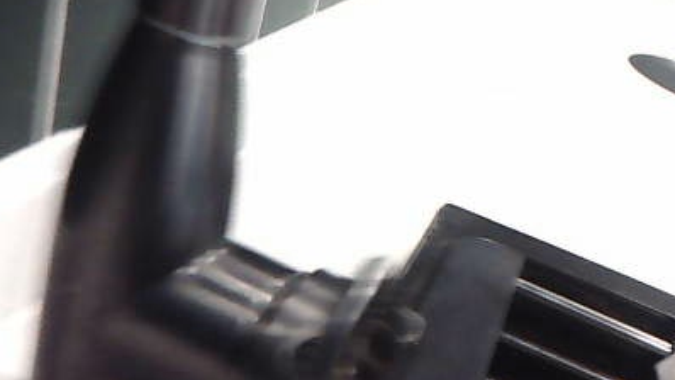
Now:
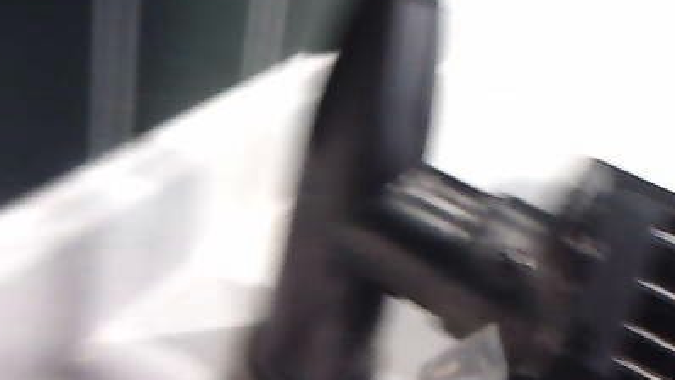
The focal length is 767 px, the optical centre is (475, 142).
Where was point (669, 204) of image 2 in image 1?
[518, 246]
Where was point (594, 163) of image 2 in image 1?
[442, 207]
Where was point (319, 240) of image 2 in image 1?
[82, 336]
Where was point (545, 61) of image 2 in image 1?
[398, 102]
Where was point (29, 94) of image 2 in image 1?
out of view
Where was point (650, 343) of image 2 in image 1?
out of view
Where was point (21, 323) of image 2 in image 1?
out of view
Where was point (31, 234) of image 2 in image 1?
out of view
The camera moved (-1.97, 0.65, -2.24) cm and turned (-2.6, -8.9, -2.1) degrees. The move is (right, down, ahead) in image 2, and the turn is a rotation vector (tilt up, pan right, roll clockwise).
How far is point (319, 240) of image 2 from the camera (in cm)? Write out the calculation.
In image 1: (82, 336)
Lens distortion: small
Corrected for the turn = (82, 336) rotated by (2.6, 8.9, 2.1) degrees = (220, 277)
Shift in x = 220 - 319 = -99 px
Pixels from centre = 220 - 475 = -255 px
Depth = (focal length * move right - pixels from centre * move ahead) / shift = (767 * (-1.97) - (-255) * (-2.24)) / (-99) = (-1510.99 - 571.2) / (-99) = -2082.19 / (-99) = 21.0 cm
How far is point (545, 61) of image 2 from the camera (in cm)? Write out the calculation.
In image 1: (398, 102)
Lens distortion: small
Corrected for the turn = (398, 102) rotated by (2.6, 8.9, 2.1) degrees = (520, 67)
Shift in x = 520 - 545 = -25 px
Pixels from centre = 520 - 475 = 45 px
Depth = (focal length * move right - pixels from centre * move ahead) / shift = (767 * (-1.97) - 45 * (-2.24)) / (-25) = (-1510.99 - (-100.8)) / (-25) = -1410.19 / (-25) = 56.4 cm
